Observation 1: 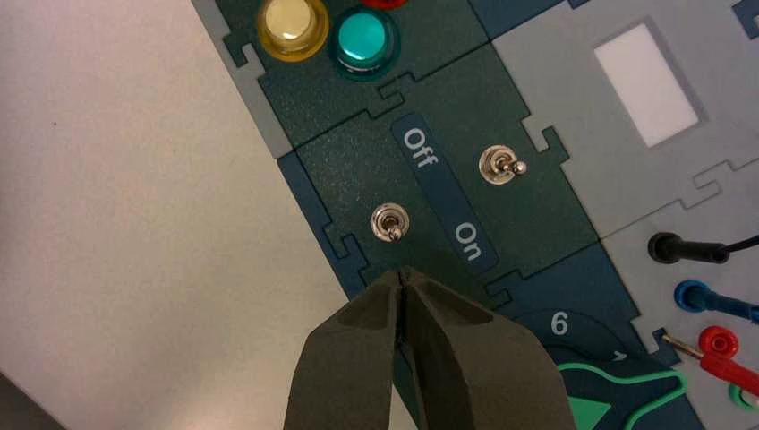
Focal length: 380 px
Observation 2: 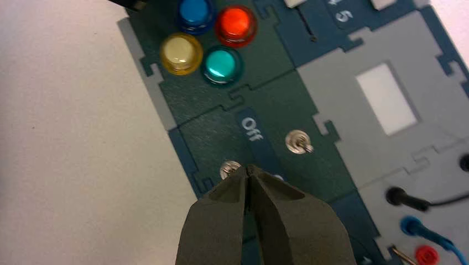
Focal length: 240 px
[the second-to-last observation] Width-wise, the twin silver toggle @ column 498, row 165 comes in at 1.6cm.
